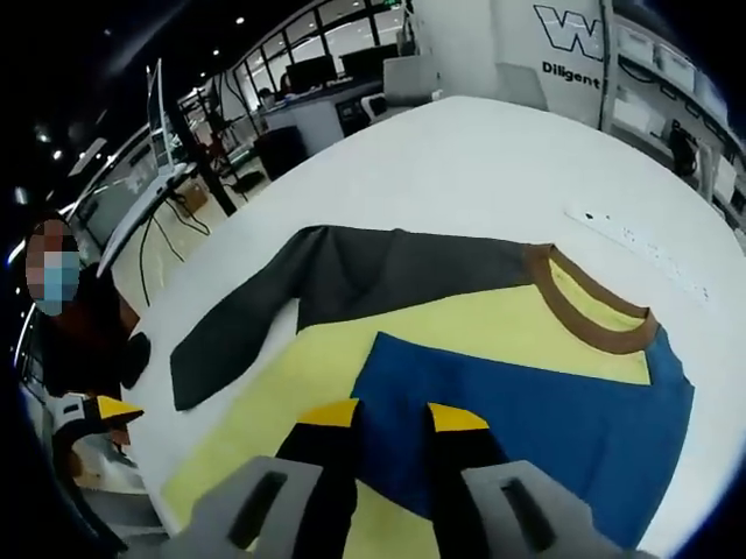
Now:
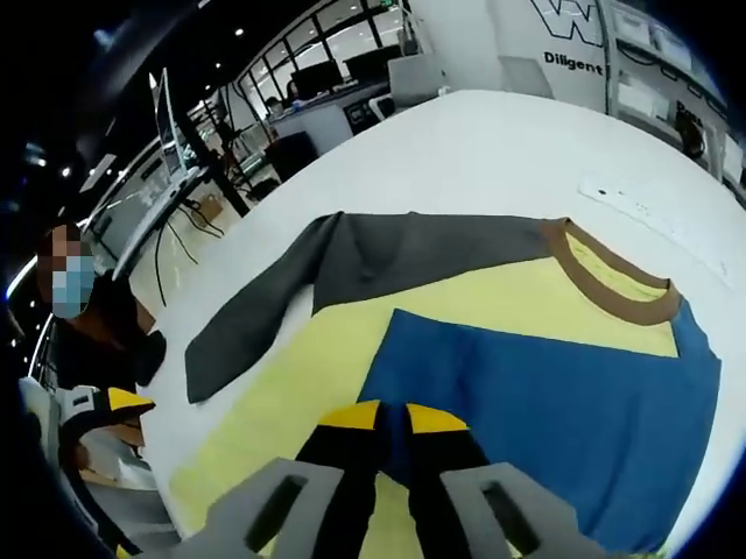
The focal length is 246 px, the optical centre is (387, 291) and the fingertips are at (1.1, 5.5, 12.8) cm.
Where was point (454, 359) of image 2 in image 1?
[435, 384]
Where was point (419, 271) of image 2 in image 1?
[402, 293]
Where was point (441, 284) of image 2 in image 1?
[424, 308]
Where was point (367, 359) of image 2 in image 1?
[350, 381]
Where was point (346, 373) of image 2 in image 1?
[330, 393]
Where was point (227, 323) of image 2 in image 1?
[212, 331]
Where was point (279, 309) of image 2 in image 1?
[264, 321]
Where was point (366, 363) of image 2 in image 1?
[349, 386]
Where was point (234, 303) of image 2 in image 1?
[219, 310]
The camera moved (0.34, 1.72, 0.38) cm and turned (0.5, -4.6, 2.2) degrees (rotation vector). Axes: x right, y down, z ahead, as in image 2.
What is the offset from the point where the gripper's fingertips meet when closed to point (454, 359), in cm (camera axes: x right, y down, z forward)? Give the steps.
In image 1: (435, 384)
Lens distortion: too large to triangulate
Depth ≈ 13.4 cm
Right of the camera ≈ 3.8 cm
Down from the camera ≈ 3.9 cm
From the fingertips = (right, down, depth) - fingertips = (3.8, 3.9, 13.4) - (1.1, 5.5, 12.8) = (2.7, -1.6, 0.6) cm
Between the fingers? maybe
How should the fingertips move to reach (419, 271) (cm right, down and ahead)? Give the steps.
In image 1: (402, 293)
Lens distortion: small
Corrected for the turn = (402, 293) rotated by (-0.5, 4.6, -2.2) degrees = (422, 294)
Shift in y = 294 - 271 = 23 px
Pixels from centre = 294 - 291 = 3 px
Depth = (focal length · move down - pixels from centre · move ahead) / shift = (246 · 1.72 - 3 · 0.38) / 23 = (423.12 - 1.14) / 23 = 421.98 / 23 = 18.3 cm
Right of the camera = (x - centre x) · depth / focal length = (419 - 387) · 18.3 / 246 = 2.4 cm
Down from the camera = (y - centre y) · depth / focal length = (271 - 291) · 18.3 / 246 = -1.5 cm
From the fingertips = (right, down, depth) - fingertips = (2.4, -1.5, 18.3) - (1.1, 5.5, 12.8) = (1.3, -7.0, 5.5) cm
Between the fingers? no
